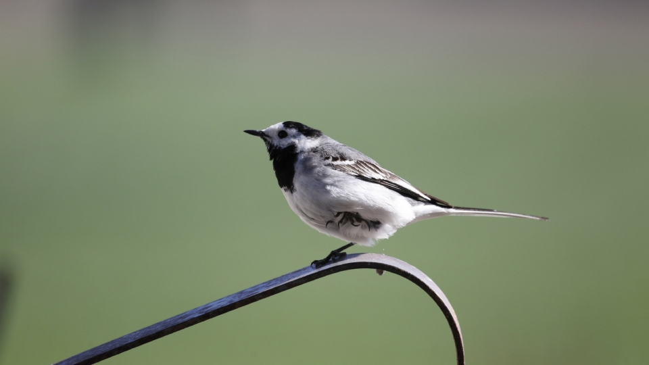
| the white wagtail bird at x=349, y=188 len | 176 millimeters. |
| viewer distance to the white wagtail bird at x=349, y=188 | 316 millimeters. |
